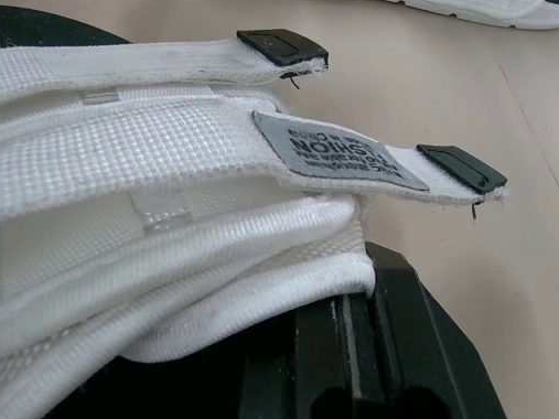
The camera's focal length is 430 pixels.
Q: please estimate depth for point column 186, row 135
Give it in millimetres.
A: 64 millimetres
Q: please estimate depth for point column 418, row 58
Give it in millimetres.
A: 216 millimetres
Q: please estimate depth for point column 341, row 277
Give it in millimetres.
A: 64 millimetres
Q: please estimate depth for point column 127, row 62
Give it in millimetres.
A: 88 millimetres
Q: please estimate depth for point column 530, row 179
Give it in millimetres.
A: 178 millimetres
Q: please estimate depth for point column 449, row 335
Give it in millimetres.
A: 60 millimetres
